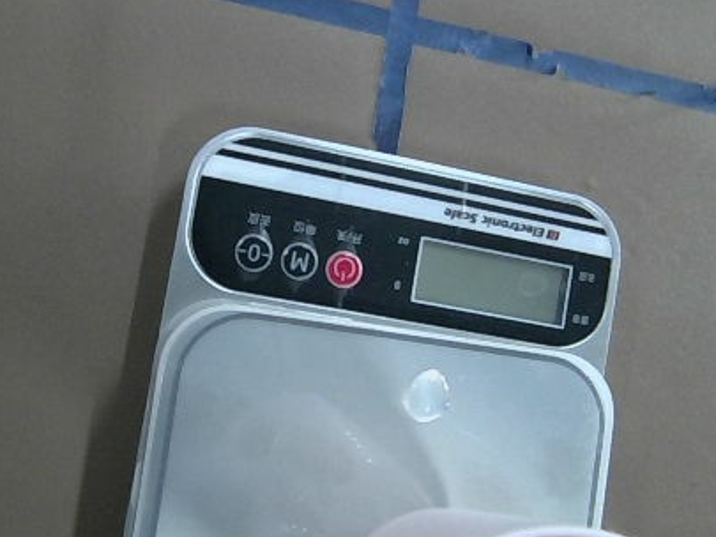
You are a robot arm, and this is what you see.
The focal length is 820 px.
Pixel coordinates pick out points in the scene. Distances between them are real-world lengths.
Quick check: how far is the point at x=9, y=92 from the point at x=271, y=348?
around 117mm
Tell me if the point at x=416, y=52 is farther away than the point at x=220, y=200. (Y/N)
Y
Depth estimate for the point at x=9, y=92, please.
around 251mm
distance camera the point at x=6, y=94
around 251mm
